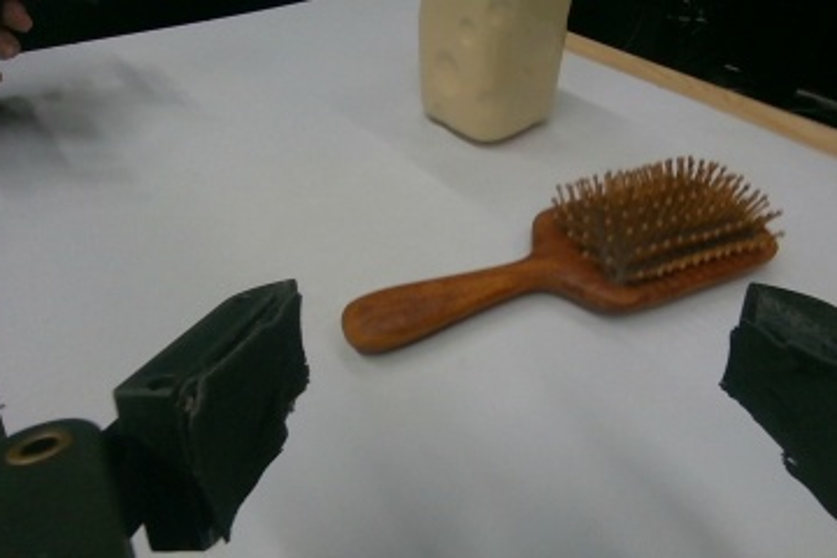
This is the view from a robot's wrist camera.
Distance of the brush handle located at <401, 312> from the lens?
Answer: I'd estimate 22.7 cm.
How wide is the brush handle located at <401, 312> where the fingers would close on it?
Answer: Something like 2.2 cm.
